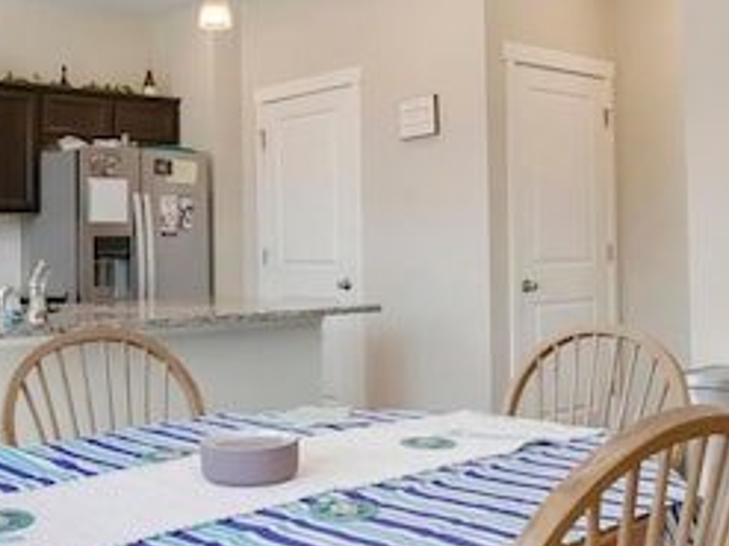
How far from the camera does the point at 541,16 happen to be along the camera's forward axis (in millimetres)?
4946

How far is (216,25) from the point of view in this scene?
3.67m

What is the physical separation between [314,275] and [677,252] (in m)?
1.88

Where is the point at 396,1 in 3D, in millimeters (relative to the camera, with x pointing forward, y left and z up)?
(4984, -146, 1362)

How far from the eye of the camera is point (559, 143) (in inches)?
198

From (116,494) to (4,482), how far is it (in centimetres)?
22

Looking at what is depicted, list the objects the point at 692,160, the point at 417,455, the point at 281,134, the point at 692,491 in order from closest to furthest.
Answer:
the point at 692,491 < the point at 417,455 < the point at 692,160 < the point at 281,134

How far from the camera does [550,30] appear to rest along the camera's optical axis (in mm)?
4997

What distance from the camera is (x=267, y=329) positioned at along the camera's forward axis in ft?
12.1

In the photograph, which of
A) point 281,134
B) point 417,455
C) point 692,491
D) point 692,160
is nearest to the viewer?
point 692,491

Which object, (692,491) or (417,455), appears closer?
(692,491)

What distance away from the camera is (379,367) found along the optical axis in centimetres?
509

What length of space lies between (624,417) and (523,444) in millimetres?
543

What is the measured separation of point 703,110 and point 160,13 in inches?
144

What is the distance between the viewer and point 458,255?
4.71m

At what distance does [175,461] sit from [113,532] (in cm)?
41

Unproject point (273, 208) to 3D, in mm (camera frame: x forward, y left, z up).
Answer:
(5704, 546, 378)

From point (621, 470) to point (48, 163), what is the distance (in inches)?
196

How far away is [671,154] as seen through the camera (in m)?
5.26

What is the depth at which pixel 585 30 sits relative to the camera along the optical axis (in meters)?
5.21

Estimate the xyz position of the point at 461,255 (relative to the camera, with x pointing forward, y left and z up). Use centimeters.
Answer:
(470, -44, 8)

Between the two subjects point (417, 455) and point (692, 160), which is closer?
point (417, 455)
